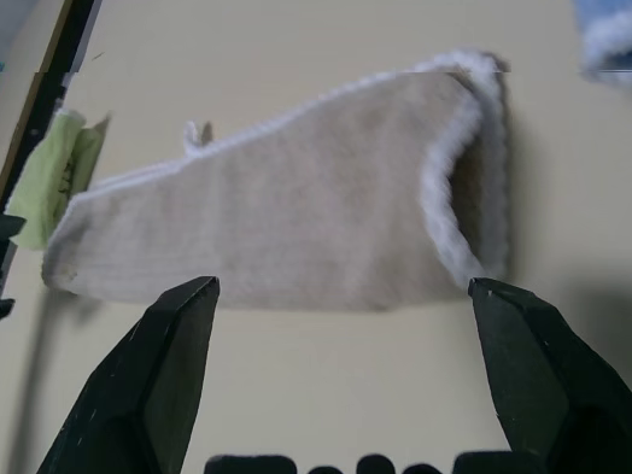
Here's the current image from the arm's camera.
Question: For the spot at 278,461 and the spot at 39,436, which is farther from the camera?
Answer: spot at 39,436

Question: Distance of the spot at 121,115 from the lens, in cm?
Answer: 57.1

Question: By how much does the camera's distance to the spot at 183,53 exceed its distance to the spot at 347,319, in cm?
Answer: 27.0

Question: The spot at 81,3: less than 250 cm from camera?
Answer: yes

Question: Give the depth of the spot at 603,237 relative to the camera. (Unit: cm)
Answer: 15.0

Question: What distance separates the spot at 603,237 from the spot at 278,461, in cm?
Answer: 13.0

